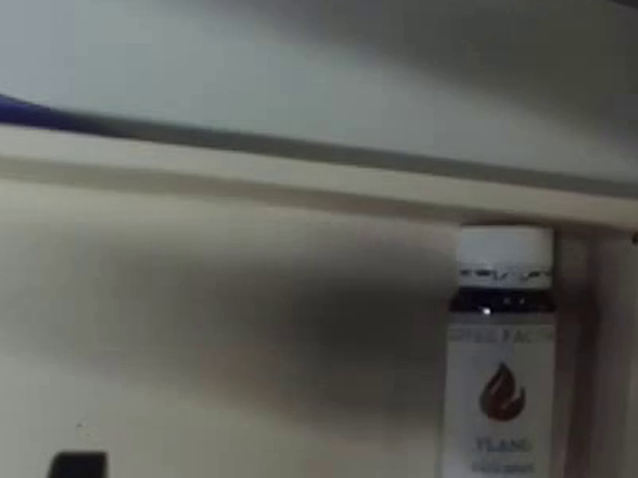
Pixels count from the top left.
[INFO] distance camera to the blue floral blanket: blue floral blanket not found
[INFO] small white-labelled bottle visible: yes
